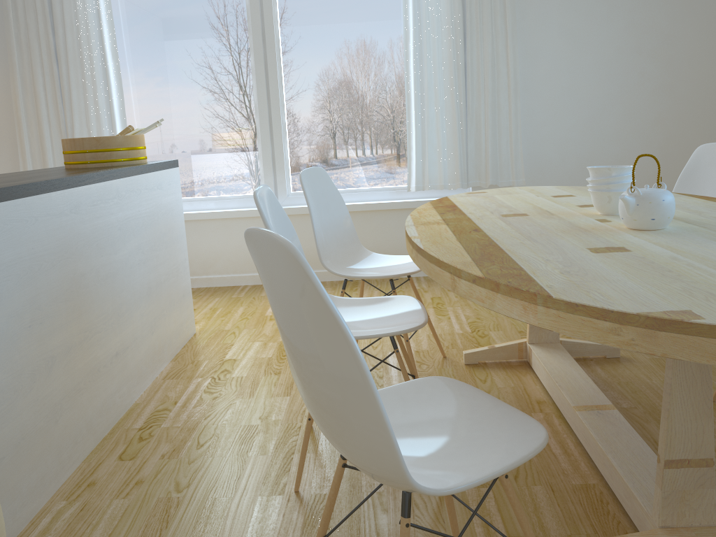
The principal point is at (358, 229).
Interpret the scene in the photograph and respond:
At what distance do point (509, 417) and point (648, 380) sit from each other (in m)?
1.51

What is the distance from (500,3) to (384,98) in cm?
97

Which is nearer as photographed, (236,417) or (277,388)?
(236,417)

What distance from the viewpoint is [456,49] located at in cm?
403

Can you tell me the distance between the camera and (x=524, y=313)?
1.21 m

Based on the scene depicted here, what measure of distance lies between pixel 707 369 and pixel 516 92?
2.98 meters

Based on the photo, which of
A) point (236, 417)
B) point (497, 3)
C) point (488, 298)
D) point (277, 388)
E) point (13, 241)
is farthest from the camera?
point (497, 3)

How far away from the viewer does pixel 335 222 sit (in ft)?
9.12

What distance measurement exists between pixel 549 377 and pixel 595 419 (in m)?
0.37

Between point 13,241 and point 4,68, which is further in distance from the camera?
point 4,68

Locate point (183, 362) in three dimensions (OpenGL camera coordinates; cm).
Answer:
(-84, -64, -296)

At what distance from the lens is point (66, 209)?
2068 mm

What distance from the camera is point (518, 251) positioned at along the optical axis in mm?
1555

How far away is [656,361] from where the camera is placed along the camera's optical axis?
264 cm

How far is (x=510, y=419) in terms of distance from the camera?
48.3 inches

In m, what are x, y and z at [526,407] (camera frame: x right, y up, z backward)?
(0.62, -0.66, -2.29)

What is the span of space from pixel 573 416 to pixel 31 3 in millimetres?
4102

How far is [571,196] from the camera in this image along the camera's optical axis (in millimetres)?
2548

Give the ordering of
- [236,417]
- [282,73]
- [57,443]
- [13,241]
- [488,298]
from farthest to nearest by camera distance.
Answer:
[282,73]
[236,417]
[57,443]
[13,241]
[488,298]

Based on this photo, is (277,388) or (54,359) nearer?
(54,359)

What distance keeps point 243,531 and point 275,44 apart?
328 centimetres

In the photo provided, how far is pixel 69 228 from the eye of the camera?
6.84 feet

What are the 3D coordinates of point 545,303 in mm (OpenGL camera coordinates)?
(351, -140, -1162)
